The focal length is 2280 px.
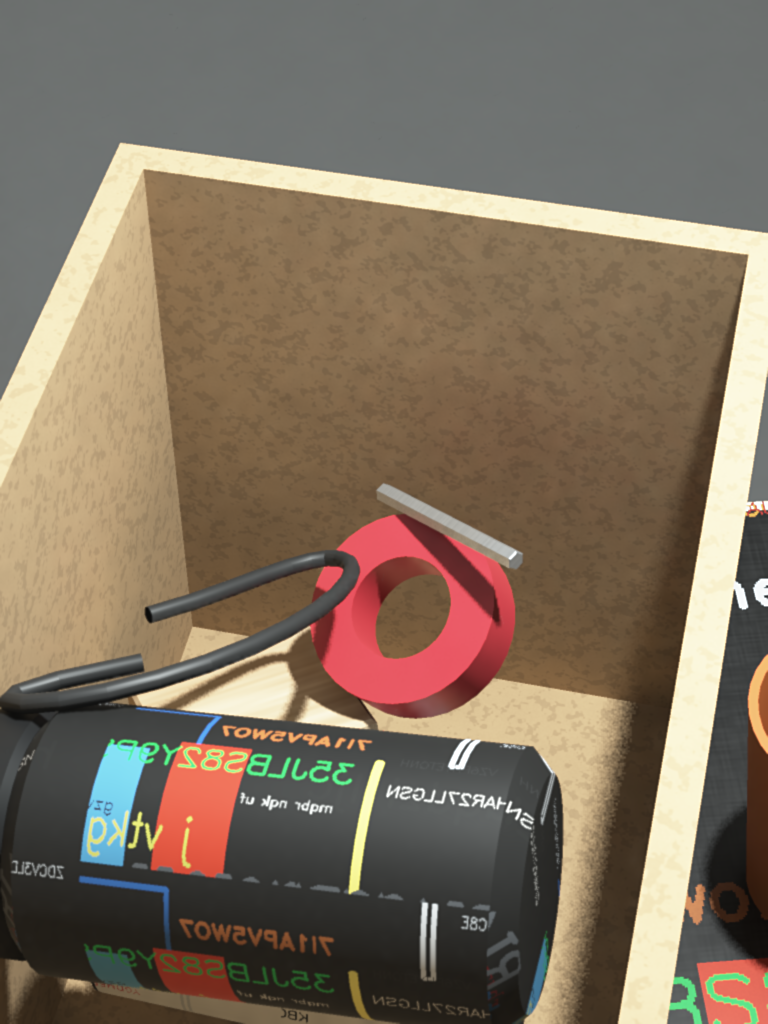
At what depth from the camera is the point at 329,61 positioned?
8.110 feet

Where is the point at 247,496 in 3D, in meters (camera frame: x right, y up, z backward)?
(-0.047, 0.005, -0.777)

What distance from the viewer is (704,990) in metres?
0.741

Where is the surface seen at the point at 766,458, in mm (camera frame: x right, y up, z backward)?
(349, 49, -2078)

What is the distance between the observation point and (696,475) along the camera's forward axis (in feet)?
2.366

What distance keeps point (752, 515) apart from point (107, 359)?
1.009 ft

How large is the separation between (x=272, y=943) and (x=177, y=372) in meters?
0.254

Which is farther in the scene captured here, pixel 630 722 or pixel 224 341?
pixel 630 722

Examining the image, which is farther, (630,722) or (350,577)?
(630,722)

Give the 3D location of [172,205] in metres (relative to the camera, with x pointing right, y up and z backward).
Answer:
(-0.064, 0.092, -0.684)

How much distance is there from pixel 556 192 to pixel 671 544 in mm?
1616

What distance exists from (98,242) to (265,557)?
0.580 feet

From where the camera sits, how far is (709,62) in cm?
246.8

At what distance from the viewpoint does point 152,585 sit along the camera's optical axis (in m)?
0.768

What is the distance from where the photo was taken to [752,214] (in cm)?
230.2

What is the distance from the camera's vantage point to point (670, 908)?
50.6 cm

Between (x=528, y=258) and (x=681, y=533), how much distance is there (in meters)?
0.123

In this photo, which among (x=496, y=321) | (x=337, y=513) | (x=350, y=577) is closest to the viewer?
(x=350, y=577)

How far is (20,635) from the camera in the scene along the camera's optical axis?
63.0 centimetres

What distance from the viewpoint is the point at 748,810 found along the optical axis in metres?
0.734

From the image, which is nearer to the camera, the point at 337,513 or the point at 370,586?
the point at 370,586

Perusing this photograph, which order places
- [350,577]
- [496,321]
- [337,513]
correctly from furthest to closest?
[337,513], [496,321], [350,577]

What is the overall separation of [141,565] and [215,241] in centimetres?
11.9
